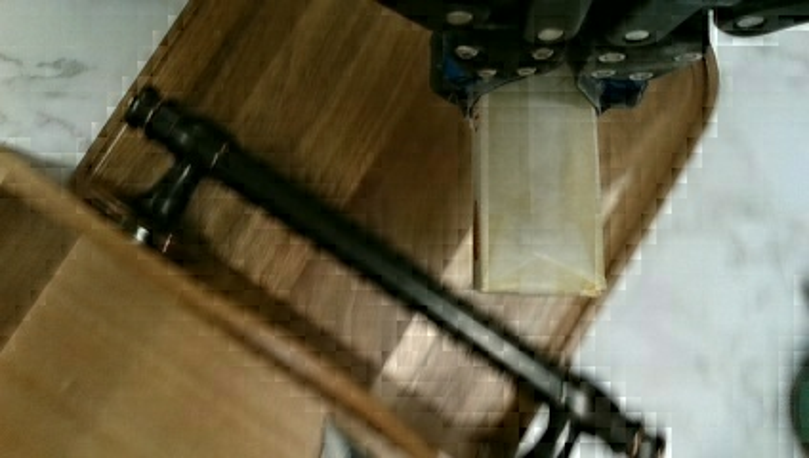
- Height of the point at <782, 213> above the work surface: 0.0cm.
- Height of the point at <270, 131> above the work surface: 1.5cm.
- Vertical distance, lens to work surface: 37.1cm.
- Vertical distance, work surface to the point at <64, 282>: 2.4cm.
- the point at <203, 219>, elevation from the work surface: 1.6cm.
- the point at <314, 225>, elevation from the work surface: 8.1cm.
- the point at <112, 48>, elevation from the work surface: 0.0cm.
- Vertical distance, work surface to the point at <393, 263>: 7.9cm.
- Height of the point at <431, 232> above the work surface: 1.7cm.
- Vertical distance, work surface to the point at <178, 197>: 8.7cm.
